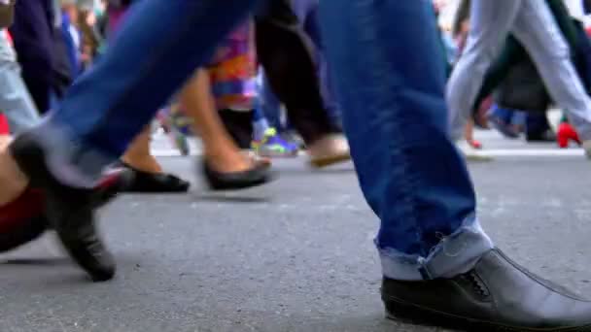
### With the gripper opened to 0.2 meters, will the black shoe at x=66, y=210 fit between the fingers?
Yes

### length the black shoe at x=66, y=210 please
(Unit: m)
Around 0.29 meters

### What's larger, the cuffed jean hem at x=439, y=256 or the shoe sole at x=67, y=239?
The shoe sole

